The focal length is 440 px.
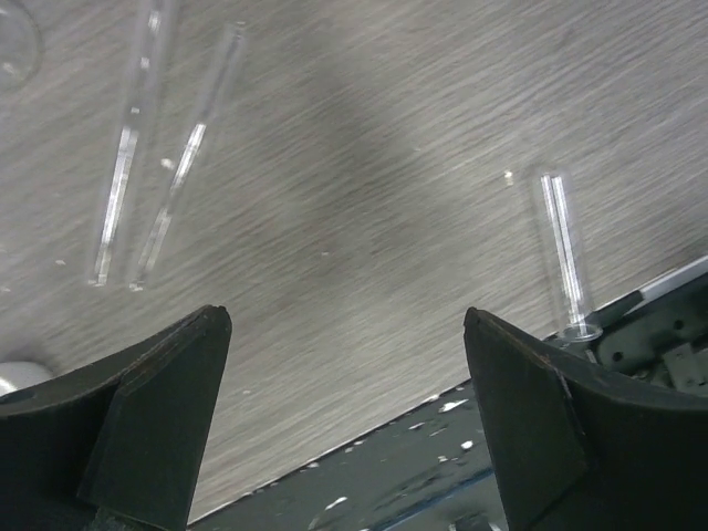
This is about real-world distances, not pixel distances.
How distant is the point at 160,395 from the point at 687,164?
0.290 m

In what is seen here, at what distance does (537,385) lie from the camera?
94mm

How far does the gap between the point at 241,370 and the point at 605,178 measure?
235mm

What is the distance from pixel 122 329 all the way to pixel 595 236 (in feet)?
0.904

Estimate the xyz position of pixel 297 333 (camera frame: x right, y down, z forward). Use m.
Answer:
(-0.033, 0.038, 0.249)

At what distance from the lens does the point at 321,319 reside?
0.815ft

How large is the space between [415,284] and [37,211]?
21.0 centimetres

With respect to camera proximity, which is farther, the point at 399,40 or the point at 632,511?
the point at 399,40

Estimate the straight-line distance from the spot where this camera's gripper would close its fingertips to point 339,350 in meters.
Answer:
0.107

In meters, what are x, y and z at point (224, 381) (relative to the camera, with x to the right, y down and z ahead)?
(-0.076, 0.066, 0.251)

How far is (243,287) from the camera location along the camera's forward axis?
243 millimetres

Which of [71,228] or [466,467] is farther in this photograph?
[466,467]

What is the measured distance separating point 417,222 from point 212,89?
5.11 inches

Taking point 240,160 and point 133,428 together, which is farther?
point 240,160

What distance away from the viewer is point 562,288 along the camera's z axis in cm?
25.3

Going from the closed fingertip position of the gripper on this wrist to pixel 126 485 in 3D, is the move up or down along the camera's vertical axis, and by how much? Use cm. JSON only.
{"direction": "down", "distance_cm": 2.4}

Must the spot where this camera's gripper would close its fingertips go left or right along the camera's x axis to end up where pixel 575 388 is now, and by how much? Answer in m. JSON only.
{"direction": "right", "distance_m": 0.045}

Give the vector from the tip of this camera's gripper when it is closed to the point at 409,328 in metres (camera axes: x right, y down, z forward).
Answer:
(0.035, 0.017, 0.103)

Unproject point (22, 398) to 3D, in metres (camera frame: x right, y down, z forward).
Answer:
(-0.057, 0.023, 0.074)

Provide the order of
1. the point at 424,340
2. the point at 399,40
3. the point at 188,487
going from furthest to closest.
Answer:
the point at 424,340 → the point at 399,40 → the point at 188,487

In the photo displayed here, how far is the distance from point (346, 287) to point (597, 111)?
0.170 metres

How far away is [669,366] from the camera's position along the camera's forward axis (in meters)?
0.252

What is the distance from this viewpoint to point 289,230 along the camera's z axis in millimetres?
240

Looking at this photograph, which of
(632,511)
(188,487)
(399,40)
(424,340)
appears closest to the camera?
(632,511)

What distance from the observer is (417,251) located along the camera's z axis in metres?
0.245

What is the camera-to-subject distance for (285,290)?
0.245m

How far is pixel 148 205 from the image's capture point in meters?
0.234
